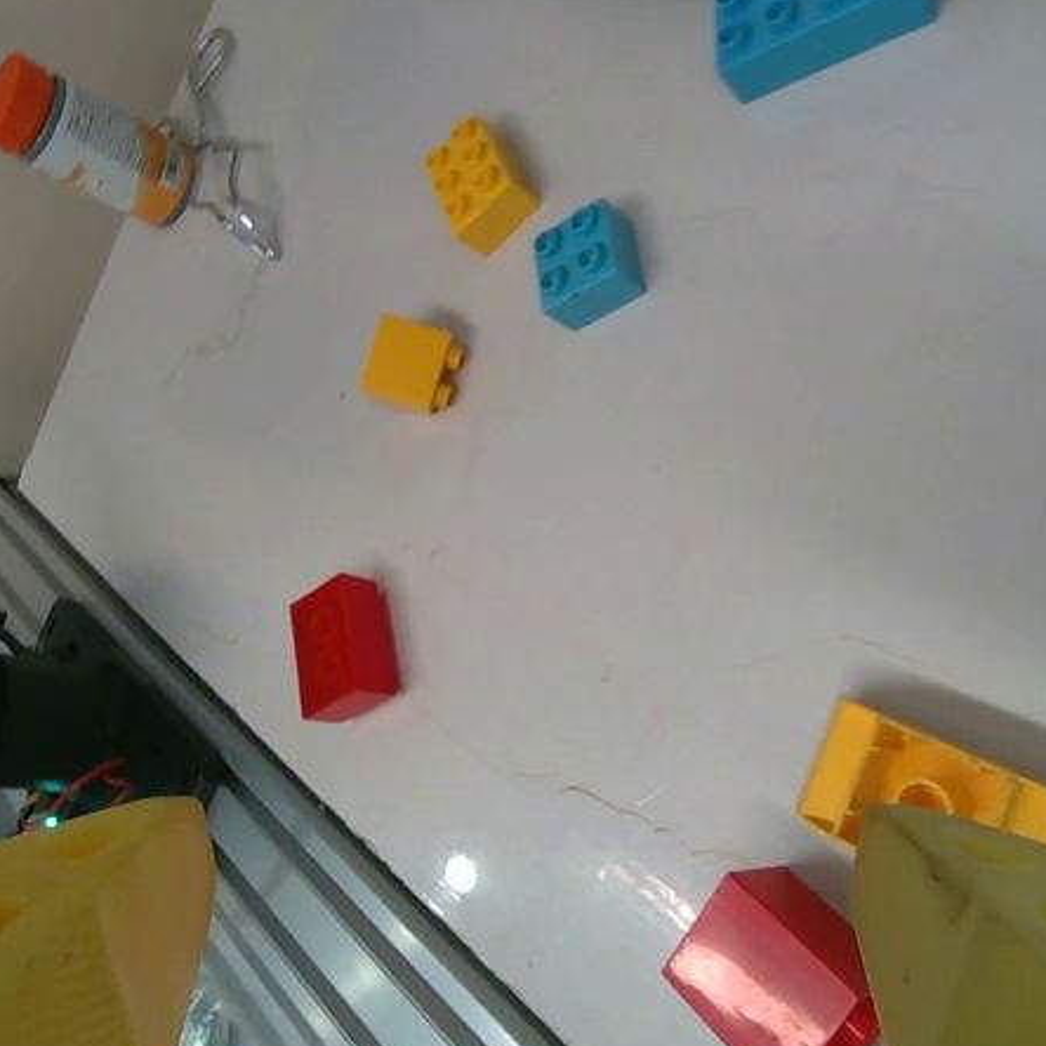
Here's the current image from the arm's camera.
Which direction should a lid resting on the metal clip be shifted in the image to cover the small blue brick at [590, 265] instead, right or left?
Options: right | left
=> right
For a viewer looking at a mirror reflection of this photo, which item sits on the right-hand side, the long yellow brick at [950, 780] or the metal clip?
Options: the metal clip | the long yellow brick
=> the metal clip
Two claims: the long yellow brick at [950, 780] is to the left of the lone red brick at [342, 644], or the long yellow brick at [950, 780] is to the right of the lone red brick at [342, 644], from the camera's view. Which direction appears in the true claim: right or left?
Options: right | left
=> right
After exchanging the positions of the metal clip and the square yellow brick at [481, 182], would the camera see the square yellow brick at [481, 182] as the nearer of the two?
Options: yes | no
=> no
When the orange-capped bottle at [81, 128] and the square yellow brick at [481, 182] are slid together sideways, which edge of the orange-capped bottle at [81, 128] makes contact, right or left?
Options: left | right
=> right
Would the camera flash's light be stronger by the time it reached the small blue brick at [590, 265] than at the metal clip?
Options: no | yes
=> yes
